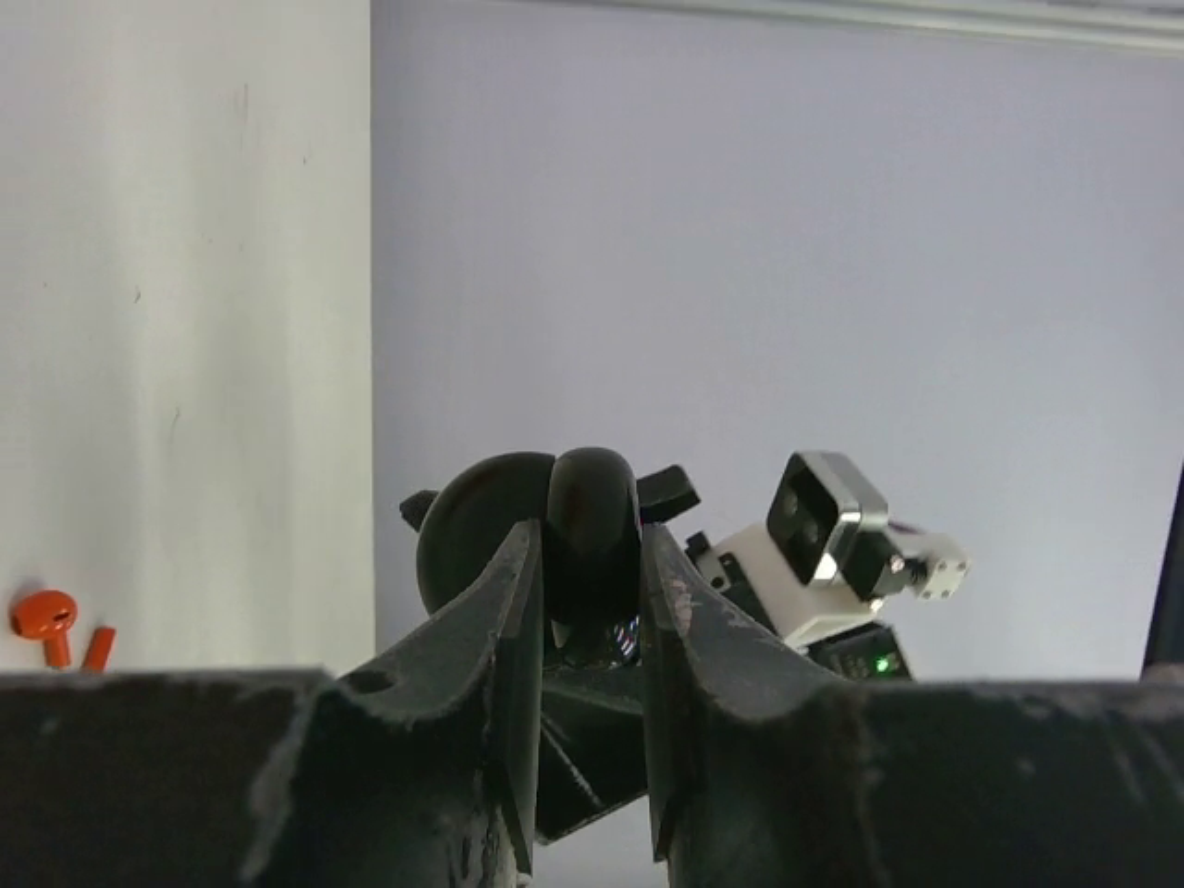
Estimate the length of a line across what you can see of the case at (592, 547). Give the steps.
Actual size: about 3.5 cm
Edge pixels: (592, 448), (592, 624)
Apparent size = 624 - 448 = 176 px
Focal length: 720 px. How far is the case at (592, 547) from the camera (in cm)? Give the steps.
Depth = focal length * actual size / apparent size = 720 * 3.5 / 176 = 14.3 cm
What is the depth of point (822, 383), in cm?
77.9
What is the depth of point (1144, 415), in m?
0.814
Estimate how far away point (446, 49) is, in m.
0.695
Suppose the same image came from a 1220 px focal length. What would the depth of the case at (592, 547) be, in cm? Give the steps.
Depth = focal length * actual size / apparent size = 1220 * 3.5 / 176 = 24.3 cm
